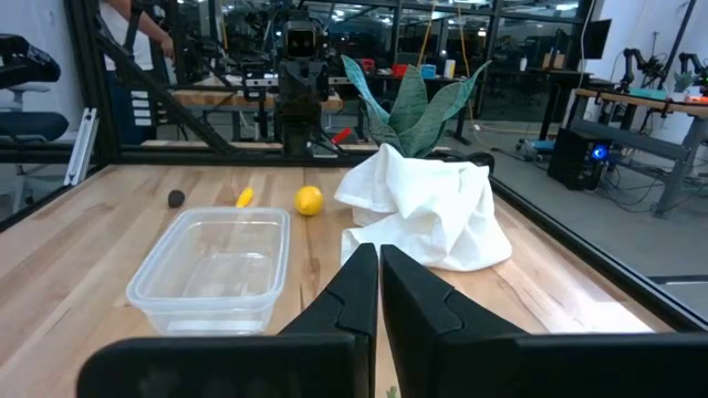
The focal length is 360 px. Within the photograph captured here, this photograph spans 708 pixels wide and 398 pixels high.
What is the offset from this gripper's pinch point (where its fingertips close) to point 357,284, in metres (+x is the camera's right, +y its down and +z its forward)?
(-0.009, 0.000, -0.032)

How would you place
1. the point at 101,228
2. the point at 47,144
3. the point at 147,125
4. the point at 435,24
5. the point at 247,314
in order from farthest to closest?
the point at 435,24 > the point at 147,125 > the point at 47,144 > the point at 101,228 > the point at 247,314

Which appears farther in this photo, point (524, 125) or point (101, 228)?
point (524, 125)

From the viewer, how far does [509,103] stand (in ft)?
13.895

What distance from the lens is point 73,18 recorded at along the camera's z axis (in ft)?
1.905

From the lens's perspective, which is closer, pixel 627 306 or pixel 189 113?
pixel 627 306

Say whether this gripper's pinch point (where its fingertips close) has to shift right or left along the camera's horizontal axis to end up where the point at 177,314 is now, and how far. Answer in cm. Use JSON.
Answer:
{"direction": "left", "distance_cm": 14.4}

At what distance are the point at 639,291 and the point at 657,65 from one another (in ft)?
12.525

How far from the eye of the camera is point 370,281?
80mm

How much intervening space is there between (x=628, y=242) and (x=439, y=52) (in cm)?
257.7

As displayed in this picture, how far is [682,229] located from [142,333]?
130.55 inches

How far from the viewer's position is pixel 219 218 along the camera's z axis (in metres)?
0.409

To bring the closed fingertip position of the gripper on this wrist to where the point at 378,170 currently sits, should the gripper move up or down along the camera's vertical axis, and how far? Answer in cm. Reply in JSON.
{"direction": "up", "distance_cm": 5.2}

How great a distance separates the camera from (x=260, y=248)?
42.2 centimetres

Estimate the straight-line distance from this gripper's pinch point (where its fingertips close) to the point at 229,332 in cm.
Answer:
24.4

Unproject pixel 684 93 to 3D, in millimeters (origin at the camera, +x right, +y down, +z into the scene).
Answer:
(2498, -788, 2693)

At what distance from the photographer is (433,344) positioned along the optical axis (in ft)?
0.210

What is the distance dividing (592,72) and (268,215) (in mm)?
4200

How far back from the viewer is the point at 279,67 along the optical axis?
53.7 centimetres

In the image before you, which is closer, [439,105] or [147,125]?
[439,105]

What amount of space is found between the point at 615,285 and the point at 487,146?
399.4cm

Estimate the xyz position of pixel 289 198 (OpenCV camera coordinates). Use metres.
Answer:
(-0.102, 0.000, 0.581)

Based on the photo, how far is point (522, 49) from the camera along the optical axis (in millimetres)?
3861

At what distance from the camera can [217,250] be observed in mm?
413

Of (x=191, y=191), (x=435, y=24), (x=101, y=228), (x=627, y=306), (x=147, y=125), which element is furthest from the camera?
(x=435, y=24)

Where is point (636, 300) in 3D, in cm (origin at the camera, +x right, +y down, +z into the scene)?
(30.3, 10.9, 38.1)

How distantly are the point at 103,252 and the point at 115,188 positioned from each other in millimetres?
210
